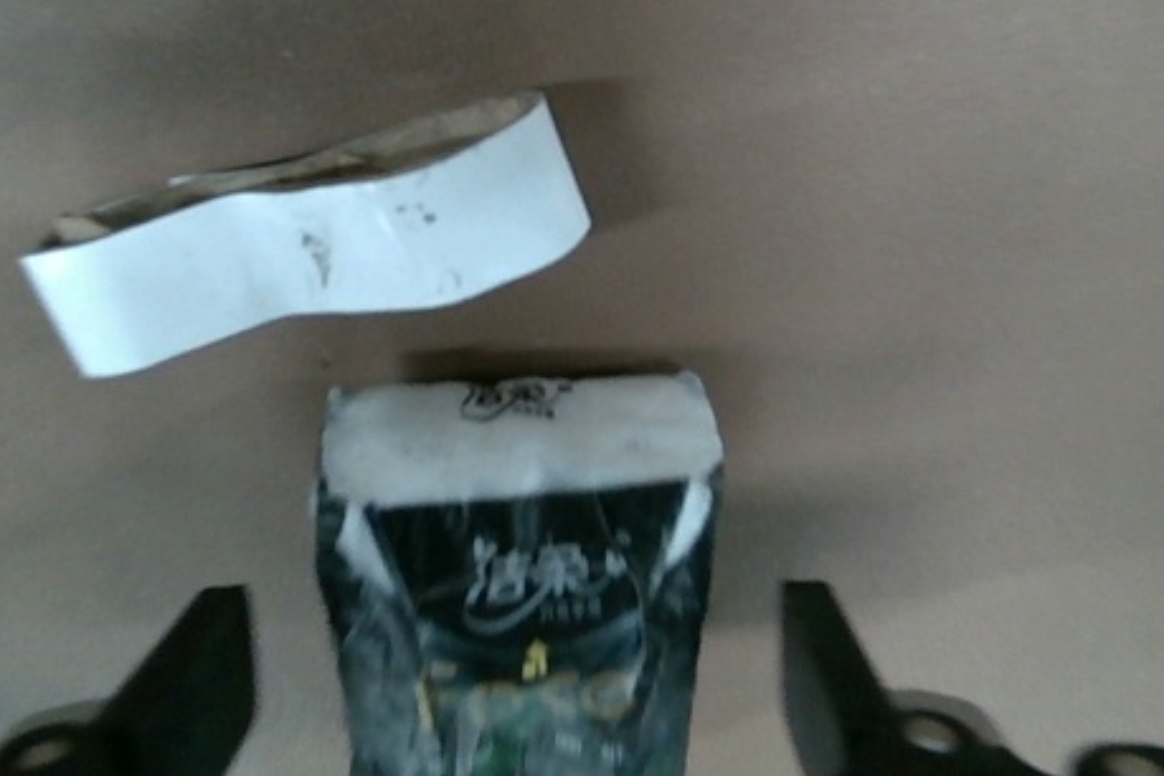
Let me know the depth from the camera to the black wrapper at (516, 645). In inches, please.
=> 5.0
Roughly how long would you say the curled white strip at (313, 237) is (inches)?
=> 2.7
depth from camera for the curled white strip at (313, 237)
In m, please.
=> 0.118
